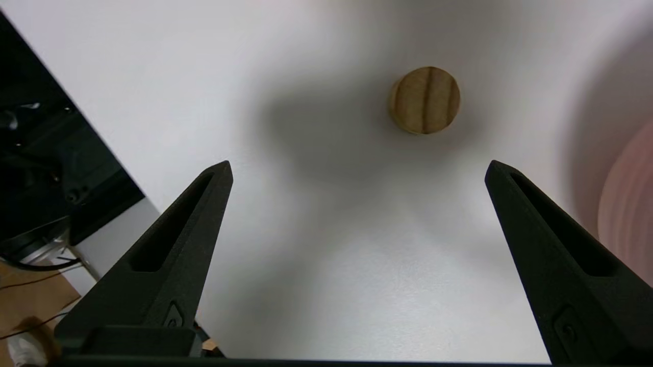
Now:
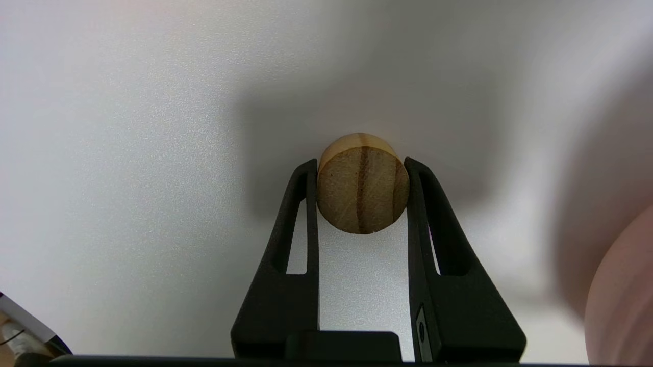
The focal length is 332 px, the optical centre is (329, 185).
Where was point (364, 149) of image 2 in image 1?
[430, 68]
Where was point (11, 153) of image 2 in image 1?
[176, 73]
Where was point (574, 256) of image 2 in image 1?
[581, 186]
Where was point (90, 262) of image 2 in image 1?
[209, 162]
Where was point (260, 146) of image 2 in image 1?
[350, 79]
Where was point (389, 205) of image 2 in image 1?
[445, 111]
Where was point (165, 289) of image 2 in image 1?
[261, 190]
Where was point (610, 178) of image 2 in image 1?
[606, 122]
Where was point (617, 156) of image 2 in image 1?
[609, 104]
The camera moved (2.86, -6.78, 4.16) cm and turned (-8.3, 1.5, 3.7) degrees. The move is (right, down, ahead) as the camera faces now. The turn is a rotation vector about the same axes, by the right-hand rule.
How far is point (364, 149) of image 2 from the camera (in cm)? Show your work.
Match in image 1: (430, 68)
Lens distortion: small
Corrected for the turn = (430, 68) rotated by (8.3, -1.5, -3.7) degrees = (417, 5)
Parallax in y = 5 − 149 = -144 px
Pixels from centre = 5 − 185 = -180 px
Depth = (focal length × move down − pixels from centre × move ahead) ÷ parallax = (332 × (-6.78) − (-180) × 4.16) ÷ (-144) = (-2250.96 − (-748.8)) ÷ (-144) = -1502.16 ÷ (-144) = 10.4 cm
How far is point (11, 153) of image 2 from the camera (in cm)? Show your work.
Match in image 1: (176, 73)
Lens distortion: small
Corrected for the turn = (176, 73) rotated by (8.3, -1.5, -3.7) degrees = (146, 26)
Parallax in x = 146 − 11 = 135 px
Pixels from centre = 146 − 329 = -183 px
Depth = (focal length × move right − pixels from centre × move ahead) ÷ parallax = (332 × 2.86 − (-183) × 4.16) ÷ 135 = (949.52 − (-761.28)) ÷ 135 = 1710.8 ÷ 135 = 12.7 cm
